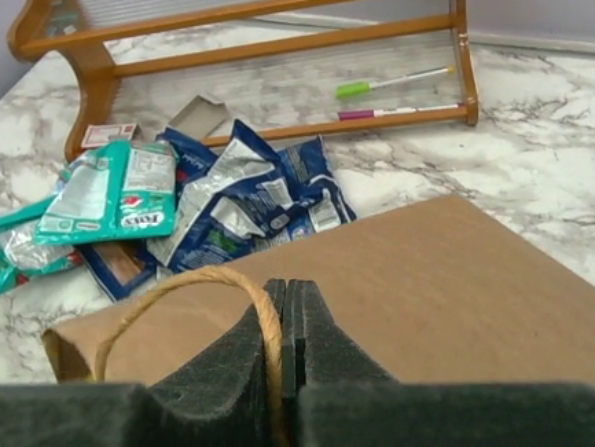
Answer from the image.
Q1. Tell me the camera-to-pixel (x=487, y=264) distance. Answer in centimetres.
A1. 31.6 centimeters

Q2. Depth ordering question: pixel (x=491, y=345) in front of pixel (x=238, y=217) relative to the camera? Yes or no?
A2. Yes

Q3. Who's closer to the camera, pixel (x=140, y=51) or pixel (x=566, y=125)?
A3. Pixel (x=566, y=125)

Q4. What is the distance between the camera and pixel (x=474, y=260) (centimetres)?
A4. 32.0 centimeters

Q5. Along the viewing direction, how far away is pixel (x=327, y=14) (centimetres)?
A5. 75.3 centimeters

